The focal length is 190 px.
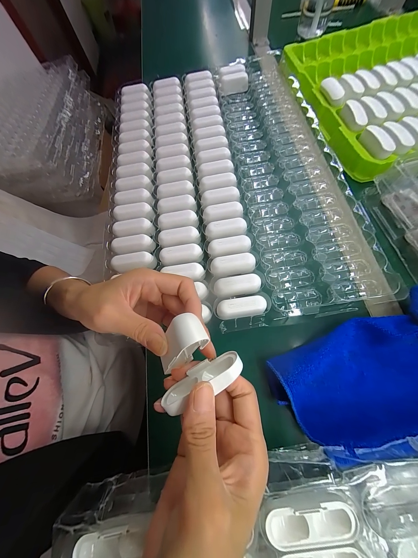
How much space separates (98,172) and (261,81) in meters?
0.726

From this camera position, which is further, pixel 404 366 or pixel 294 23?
pixel 294 23

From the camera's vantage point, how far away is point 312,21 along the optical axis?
48.8 cm

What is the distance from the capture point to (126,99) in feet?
1.384

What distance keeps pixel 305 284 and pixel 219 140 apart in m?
0.297

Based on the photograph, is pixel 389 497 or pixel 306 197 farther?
pixel 306 197

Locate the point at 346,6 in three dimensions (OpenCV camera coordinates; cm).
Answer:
(36.5, -72.2, 49.5)

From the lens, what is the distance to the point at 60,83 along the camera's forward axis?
715 millimetres

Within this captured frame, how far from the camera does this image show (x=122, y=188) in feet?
1.090

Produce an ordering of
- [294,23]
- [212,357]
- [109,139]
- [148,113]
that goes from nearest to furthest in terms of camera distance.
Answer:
[212,357], [148,113], [294,23], [109,139]

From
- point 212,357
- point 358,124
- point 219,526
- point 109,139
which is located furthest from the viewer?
point 109,139

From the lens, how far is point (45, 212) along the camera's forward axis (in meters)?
0.725

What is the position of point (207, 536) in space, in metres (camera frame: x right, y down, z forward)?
(-0.001, 0.117, 0.085)

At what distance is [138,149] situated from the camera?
36.9cm

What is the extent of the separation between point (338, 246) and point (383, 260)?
0.054 m

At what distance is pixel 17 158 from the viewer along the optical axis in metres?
0.561

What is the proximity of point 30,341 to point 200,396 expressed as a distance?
0.680 feet

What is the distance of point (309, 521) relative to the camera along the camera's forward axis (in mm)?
139

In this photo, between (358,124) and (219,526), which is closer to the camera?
(219,526)

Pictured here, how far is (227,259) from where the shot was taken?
0.262 meters

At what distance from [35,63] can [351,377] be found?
6.875ft

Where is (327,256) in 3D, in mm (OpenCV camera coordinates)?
(173, -33, 273)

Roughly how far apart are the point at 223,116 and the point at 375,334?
0.459 m
